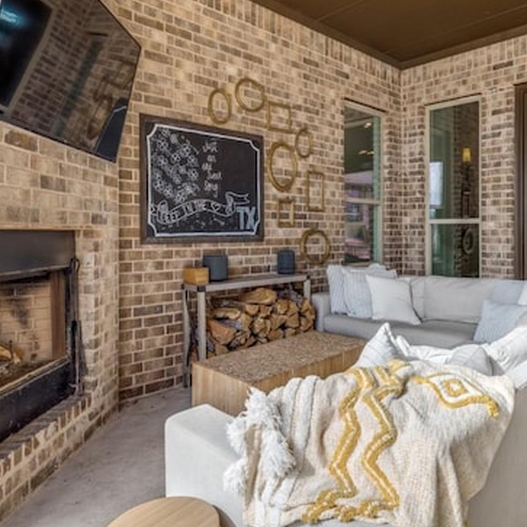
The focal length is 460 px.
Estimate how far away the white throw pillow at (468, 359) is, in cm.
151.0
